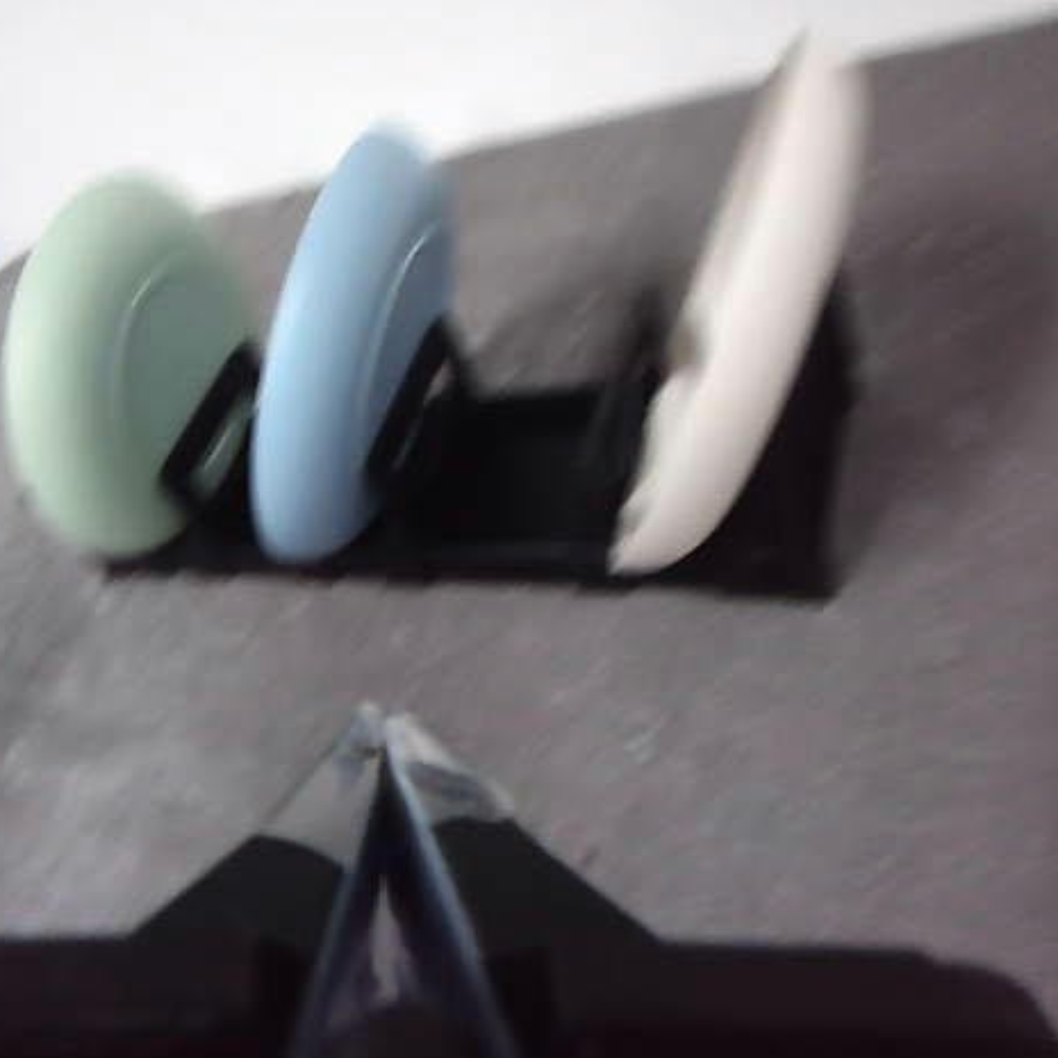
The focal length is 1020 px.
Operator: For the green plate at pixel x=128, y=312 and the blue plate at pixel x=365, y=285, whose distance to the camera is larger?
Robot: The green plate
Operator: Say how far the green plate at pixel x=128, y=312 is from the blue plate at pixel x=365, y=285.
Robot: 14.9 cm
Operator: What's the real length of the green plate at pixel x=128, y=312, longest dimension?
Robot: 17.2 cm
